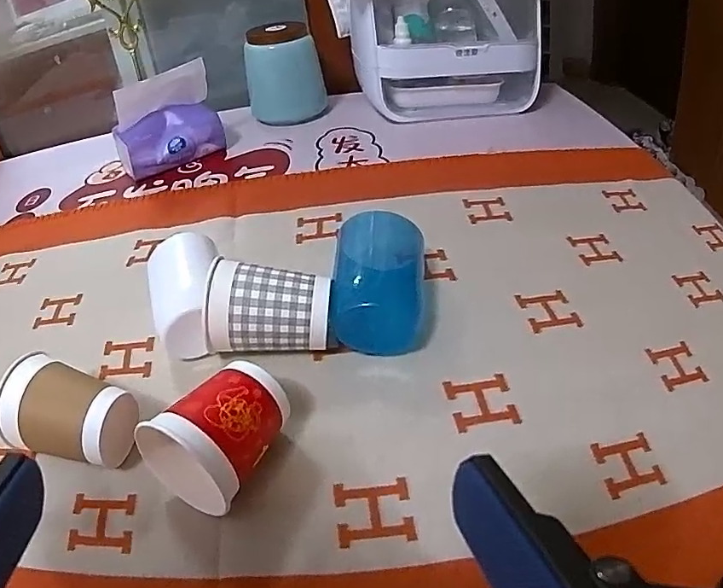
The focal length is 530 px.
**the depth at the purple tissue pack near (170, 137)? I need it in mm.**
617 millimeters

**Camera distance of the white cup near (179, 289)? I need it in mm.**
364 millimeters

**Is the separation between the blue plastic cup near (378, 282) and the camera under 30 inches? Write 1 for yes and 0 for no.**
1

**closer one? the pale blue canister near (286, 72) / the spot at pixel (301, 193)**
the spot at pixel (301, 193)

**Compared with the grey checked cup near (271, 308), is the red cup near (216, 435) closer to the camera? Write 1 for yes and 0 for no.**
1

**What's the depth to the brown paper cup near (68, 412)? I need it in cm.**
28 centimeters

